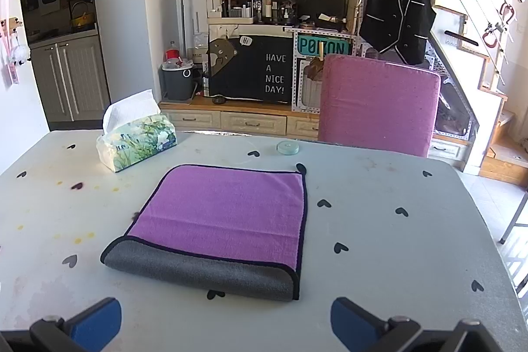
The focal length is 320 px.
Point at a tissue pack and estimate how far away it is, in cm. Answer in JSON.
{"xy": [140, 138], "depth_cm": 69.9}
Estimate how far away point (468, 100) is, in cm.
170.2
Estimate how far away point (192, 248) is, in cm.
51.2
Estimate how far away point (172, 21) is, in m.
2.251
